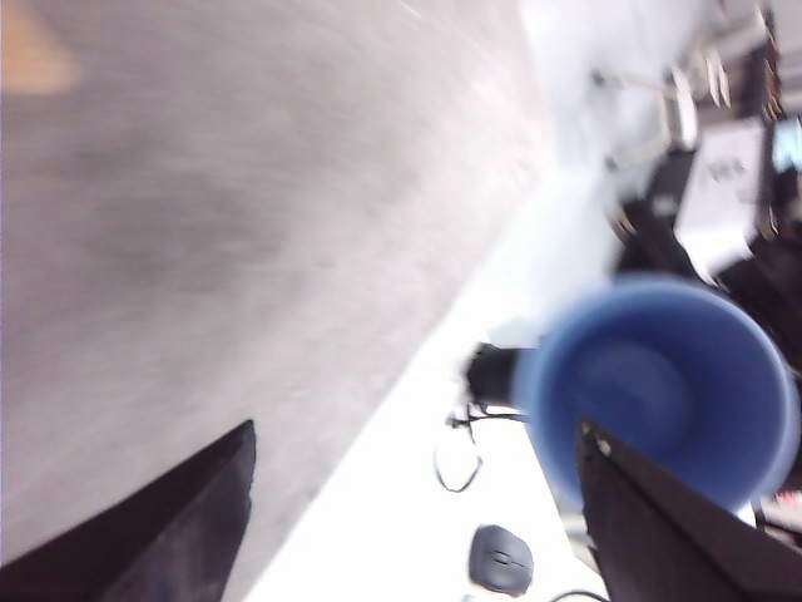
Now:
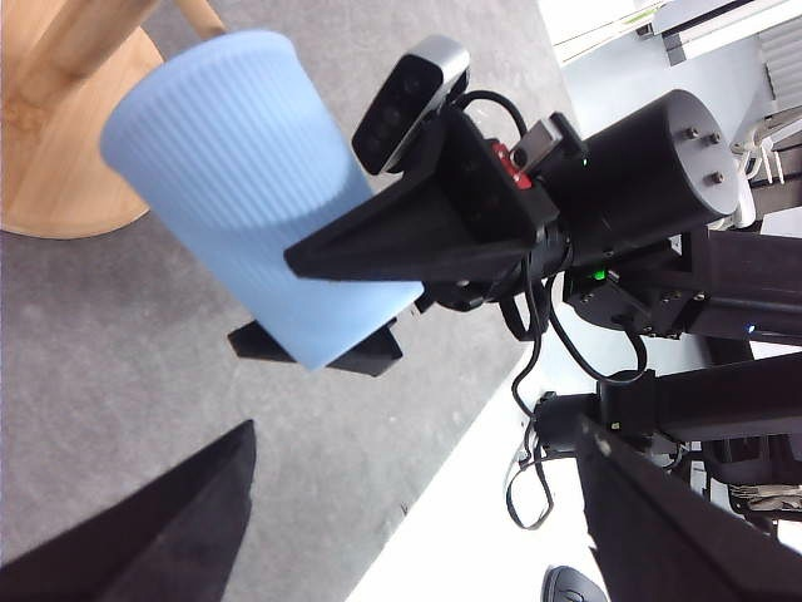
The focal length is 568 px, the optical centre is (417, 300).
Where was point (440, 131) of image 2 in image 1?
moved
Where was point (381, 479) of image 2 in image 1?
[282, 465]
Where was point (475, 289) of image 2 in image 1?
moved
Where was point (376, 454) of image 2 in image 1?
[275, 437]
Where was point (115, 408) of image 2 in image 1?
out of view
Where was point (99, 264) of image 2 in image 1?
out of view
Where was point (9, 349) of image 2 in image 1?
out of view
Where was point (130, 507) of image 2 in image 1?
on the gripper
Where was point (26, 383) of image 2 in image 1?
out of view
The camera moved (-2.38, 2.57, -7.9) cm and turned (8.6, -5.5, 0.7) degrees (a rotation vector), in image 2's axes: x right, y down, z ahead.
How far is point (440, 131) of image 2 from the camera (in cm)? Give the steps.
Match in image 1: it moved, so can't triangulate
Estimated depth ~ 20.0 cm
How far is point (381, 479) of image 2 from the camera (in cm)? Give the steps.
Match in image 1: (282, 465)
Lens distortion: small
With the camera's turn undone = (282, 465) rotated by (-8.6, 5.5, -0.7) degrees = (335, 560)
Shift in y = 560 - 479 = 81 px
Pixels from centre = 560 - 300 = 260 px
Depth = (focal length * move down - pixels from centre * move ahead) / shift = (568 * 2.57 - 260 * (-7.9)) / 81 = (1459.76 - (-2054)) / 81 = 3513.76 / 81 = 43.4 cm
